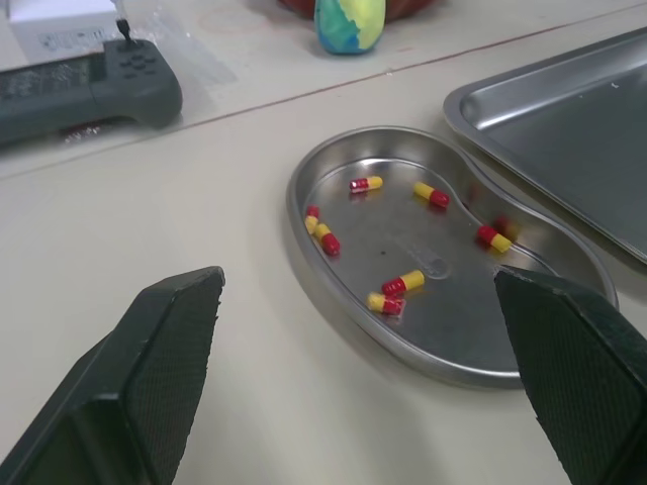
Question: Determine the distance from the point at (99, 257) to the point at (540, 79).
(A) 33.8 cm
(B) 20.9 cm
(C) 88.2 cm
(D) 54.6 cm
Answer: (A) 33.8 cm

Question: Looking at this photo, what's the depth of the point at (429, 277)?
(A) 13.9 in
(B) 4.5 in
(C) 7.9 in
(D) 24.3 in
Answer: (C) 7.9 in

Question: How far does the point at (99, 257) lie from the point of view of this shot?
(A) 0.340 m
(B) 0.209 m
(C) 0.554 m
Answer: (B) 0.209 m

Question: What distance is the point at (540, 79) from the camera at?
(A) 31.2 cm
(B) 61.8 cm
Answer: (A) 31.2 cm

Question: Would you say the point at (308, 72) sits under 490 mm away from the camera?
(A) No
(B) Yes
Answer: (B) Yes

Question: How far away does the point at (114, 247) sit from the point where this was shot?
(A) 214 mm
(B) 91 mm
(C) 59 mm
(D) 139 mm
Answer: (A) 214 mm

